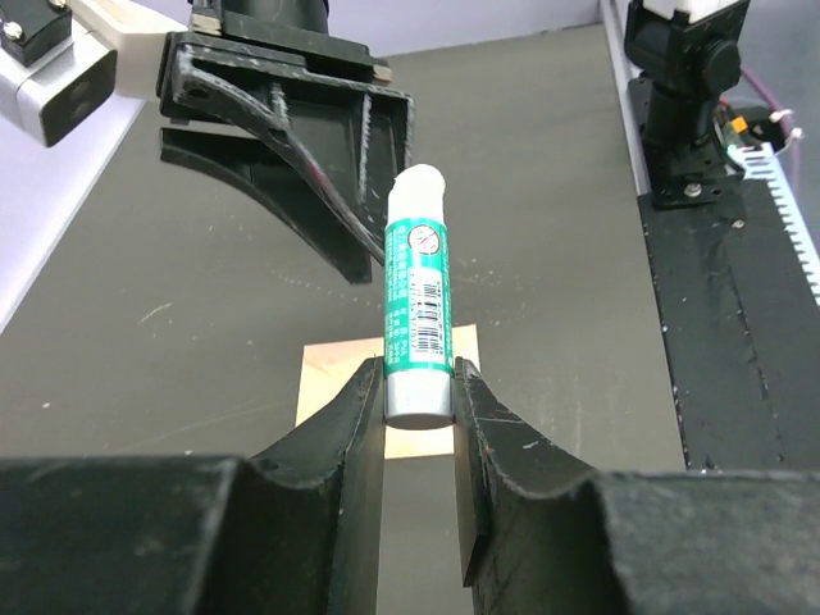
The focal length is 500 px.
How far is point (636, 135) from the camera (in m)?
0.536
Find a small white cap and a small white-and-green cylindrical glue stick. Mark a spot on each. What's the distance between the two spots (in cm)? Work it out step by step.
Small white cap: at (417, 195), depth ~ 15.7 cm
Small white-and-green cylindrical glue stick: at (417, 255), depth ~ 14.6 cm
Offset across the image ~ 2.0 cm
Depth offset = 15.7 - 14.6 = 1.1 cm
Total distance = sqrt(offset across the image**2 + depth offset**2) = sqrt(2.0**2 + 1.1**2) = 2.3 cm
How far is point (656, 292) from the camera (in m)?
0.428
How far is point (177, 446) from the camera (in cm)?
44.3
